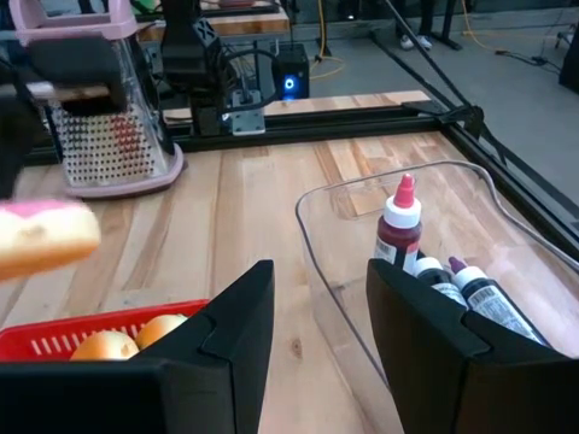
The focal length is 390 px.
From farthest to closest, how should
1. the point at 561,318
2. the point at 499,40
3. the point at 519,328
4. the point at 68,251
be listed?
the point at 499,40 > the point at 561,318 > the point at 519,328 > the point at 68,251

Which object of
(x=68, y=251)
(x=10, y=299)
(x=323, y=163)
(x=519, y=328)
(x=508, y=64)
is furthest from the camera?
(x=508, y=64)

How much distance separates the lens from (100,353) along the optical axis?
0.24 m

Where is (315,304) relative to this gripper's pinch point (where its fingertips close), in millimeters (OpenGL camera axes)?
(12, -61, -249)

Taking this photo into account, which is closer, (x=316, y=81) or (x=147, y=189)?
(x=147, y=189)

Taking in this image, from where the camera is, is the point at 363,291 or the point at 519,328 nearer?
the point at 519,328

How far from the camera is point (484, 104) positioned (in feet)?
9.20

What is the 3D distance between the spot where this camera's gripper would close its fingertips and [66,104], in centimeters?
20.6

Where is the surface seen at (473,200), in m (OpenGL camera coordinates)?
(0.223, 0.020, -0.473)

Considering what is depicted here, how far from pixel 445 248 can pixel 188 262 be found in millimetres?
267

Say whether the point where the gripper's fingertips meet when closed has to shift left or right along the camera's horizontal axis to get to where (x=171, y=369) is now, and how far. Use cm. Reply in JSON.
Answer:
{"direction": "left", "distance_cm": 2.2}

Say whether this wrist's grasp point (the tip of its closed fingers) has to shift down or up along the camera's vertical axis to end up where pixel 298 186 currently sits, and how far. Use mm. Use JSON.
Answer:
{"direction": "up", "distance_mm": 59}

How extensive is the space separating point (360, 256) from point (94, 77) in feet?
0.95

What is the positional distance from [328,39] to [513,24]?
209.3 centimetres

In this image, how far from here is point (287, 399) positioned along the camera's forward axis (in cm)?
28.7

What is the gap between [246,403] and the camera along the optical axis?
7.0 centimetres

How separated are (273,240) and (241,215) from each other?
0.204 ft

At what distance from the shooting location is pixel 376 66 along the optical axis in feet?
11.83

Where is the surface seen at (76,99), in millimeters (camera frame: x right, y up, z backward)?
(-123, 68, -226)

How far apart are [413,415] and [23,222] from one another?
17.7 centimetres

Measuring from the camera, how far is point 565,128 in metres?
2.44

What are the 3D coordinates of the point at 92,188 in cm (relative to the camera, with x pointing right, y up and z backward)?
(-24.8, 3.6, -49.3)

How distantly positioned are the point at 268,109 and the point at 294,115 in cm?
7.1

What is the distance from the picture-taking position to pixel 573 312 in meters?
0.33

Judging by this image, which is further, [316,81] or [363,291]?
[316,81]

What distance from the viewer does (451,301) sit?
79 mm

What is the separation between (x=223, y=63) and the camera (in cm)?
54.1
